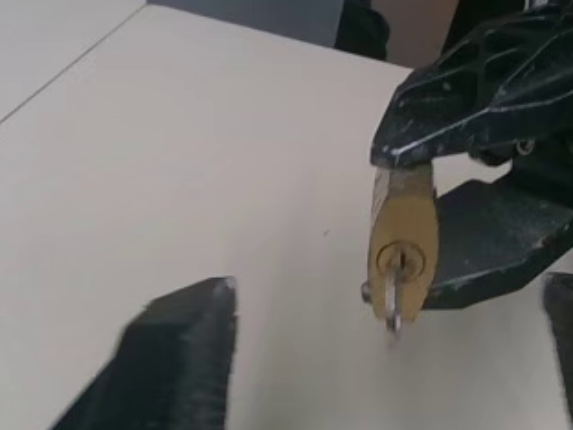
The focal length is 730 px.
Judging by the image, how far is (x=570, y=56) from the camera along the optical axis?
132 millimetres

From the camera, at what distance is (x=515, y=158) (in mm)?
170

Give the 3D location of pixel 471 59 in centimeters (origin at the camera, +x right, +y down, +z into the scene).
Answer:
(3.2, -2.7, 12.5)

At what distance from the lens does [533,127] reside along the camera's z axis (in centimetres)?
12.5

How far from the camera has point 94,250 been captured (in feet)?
0.997

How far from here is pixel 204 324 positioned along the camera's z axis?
3.56 inches

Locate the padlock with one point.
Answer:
(401,241)

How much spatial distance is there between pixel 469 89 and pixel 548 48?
21 millimetres

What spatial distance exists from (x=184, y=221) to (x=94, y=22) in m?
0.214

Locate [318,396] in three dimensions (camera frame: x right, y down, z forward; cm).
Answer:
(1.2, 6.5, 26.0)

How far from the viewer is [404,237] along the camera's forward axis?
109 millimetres

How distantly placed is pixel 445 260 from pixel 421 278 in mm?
25

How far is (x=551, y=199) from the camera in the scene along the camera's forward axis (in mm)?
158

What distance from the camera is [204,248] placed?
0.317m

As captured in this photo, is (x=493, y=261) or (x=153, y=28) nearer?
(x=493, y=261)

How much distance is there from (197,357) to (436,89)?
64mm

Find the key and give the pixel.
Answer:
(390, 307)
